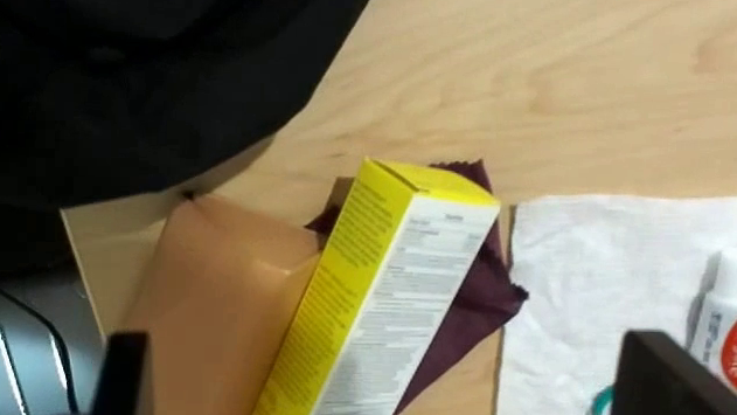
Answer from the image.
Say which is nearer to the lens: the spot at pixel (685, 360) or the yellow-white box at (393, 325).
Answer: the spot at pixel (685, 360)
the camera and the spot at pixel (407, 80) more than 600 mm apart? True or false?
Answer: False
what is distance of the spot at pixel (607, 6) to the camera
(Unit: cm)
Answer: The spot at pixel (607, 6) sits about 36.9 cm away.
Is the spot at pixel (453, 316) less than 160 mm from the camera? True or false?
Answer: False
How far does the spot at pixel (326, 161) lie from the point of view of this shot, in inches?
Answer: Roughly 14.6 in from the viewpoint.
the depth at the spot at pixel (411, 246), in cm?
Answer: 32.7 cm or so.
